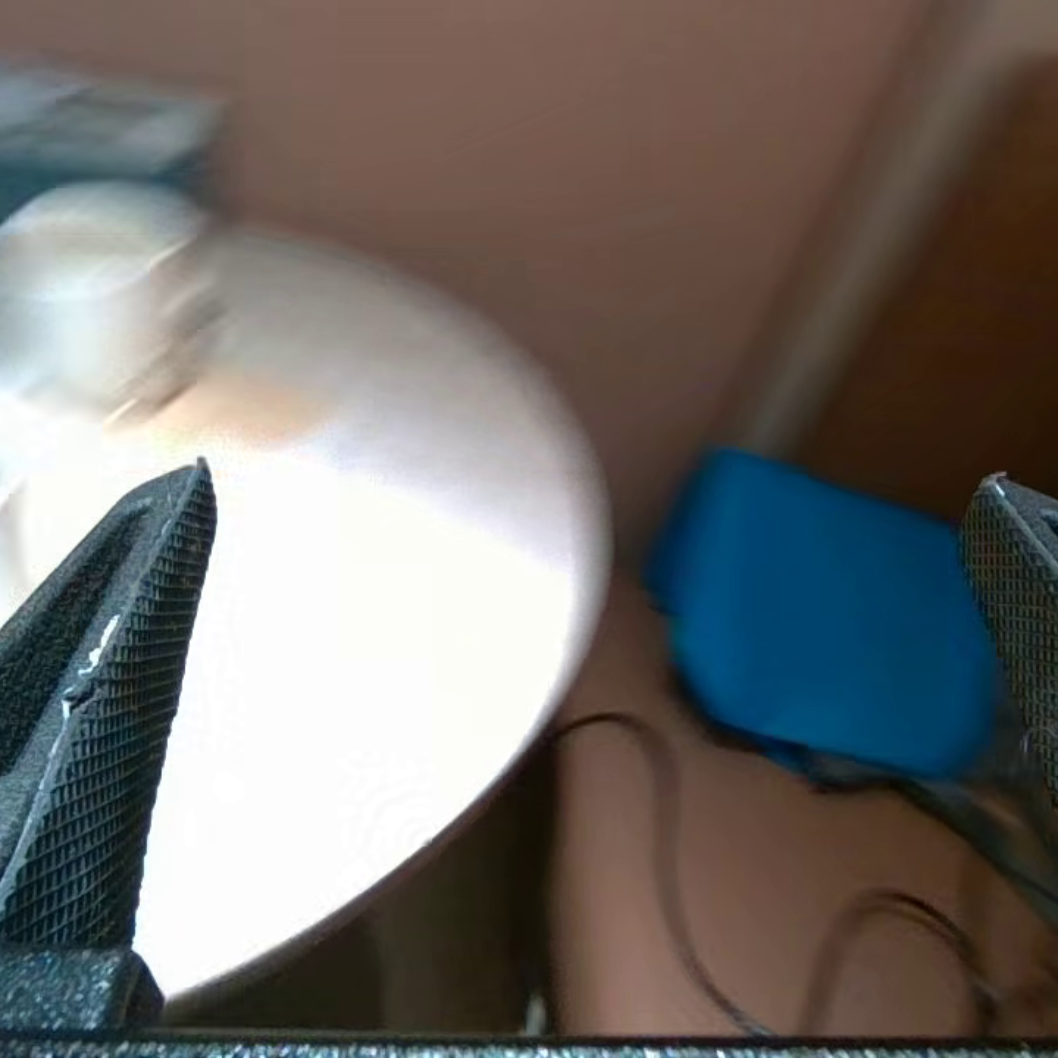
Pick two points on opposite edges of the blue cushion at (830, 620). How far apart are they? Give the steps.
Physical size ~ 25.3 cm
Opposite edges: (780, 759), (875, 496)
Size in the image = sqrt((875 - 780)**2 + (759 - 496)**2) = 280 px
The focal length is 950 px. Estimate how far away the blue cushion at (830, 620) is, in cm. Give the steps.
Distance = focal length * physical size / size in the image = 950 * 25.3 / 280 = 85.8 cm
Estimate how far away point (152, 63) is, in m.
0.66
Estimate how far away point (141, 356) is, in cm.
52.9
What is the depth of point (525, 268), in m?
0.79
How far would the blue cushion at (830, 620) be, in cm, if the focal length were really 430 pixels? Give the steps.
Distance = focal length * physical size / size in the image = 430 * 25.3 / 280 = 38.9 cm
